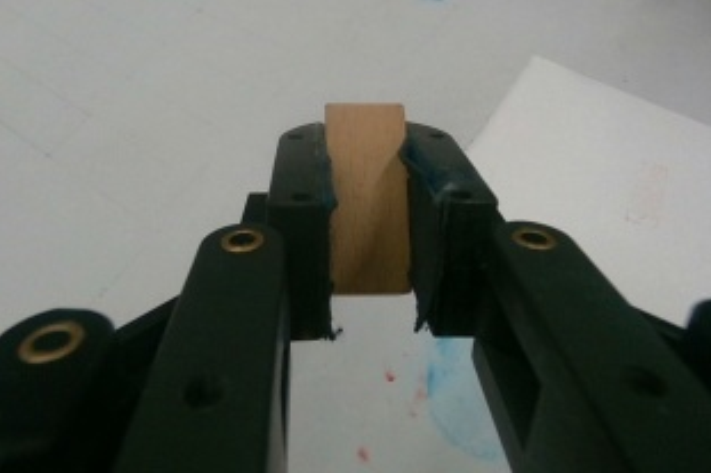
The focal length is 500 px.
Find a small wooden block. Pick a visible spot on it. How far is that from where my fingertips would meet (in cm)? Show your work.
Where the fingertips would meet: pixel (358, 177), depth ≈ 10.8 cm
Small wooden block: pixel (369, 199), depth ≈ 10.1 cm
Ahead = object depth - fingertip depth = 10.1 - 10.8 = -0.7 cm
Right of the fingertips ≈ 0.2 cm
Down from the fingertips ≈ 0.5 cm
Straight-line distance = sqrt(ahead^2 + right^2 + down^2) = sqrt((-0.7)^2 + 0.2^2 + 0.5^2) = 0.9 cm
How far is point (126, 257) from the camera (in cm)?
22.8
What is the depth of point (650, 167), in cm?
22.0
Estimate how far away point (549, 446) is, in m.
0.060
